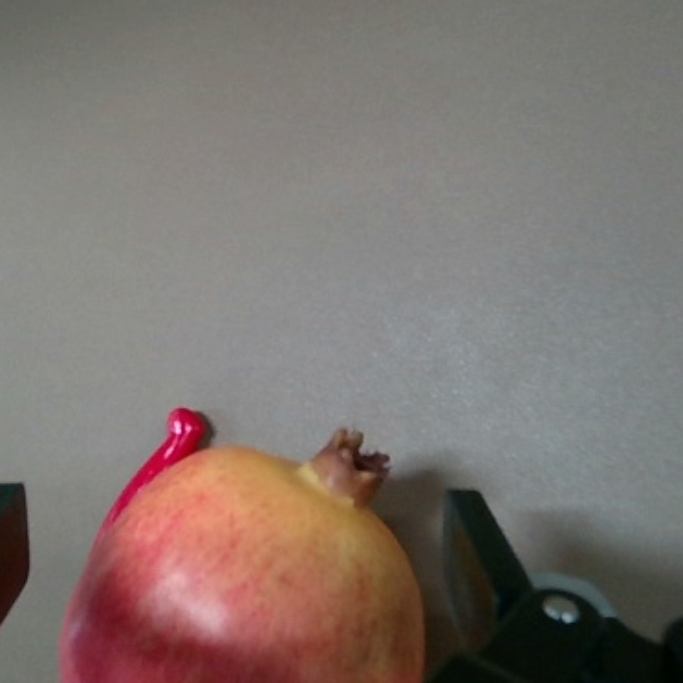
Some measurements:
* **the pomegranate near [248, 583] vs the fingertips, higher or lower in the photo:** lower
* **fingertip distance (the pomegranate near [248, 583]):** 3.0 cm
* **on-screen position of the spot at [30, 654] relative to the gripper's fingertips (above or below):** below
